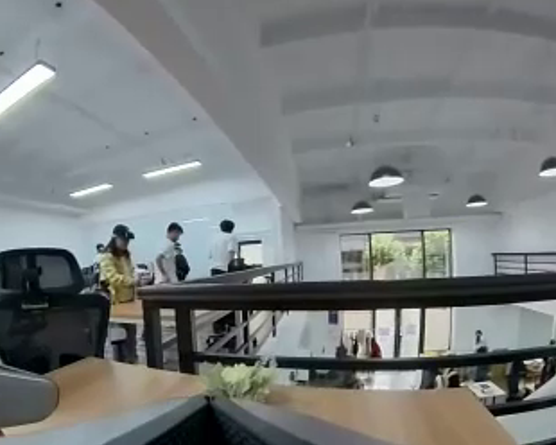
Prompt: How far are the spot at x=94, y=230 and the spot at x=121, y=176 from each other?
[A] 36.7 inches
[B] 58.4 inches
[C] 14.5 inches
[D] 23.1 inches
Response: B

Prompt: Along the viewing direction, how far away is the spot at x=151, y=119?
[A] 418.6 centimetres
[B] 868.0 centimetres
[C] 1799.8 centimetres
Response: A

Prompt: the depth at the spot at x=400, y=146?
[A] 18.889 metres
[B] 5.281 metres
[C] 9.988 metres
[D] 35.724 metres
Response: B

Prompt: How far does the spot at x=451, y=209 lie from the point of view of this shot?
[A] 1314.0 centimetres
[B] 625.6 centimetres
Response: B

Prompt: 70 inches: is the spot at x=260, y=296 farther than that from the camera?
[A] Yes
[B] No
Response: B

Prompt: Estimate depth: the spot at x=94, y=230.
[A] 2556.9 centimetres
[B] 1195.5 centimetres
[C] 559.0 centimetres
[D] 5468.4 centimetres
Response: C

